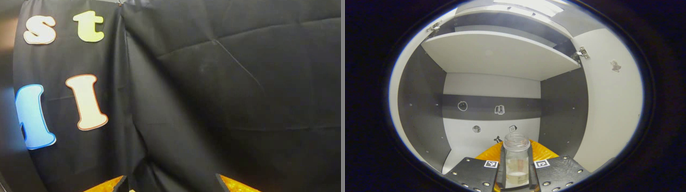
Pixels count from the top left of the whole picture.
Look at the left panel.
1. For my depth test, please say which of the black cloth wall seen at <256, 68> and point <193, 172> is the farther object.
Point <193, 172>
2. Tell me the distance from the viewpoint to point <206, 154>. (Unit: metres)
0.688 metres
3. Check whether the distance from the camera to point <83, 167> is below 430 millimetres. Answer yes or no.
No
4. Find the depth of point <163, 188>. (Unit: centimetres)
86.5 centimetres
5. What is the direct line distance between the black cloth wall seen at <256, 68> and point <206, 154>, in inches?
17.6 inches
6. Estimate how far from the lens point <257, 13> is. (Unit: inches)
18.5 inches
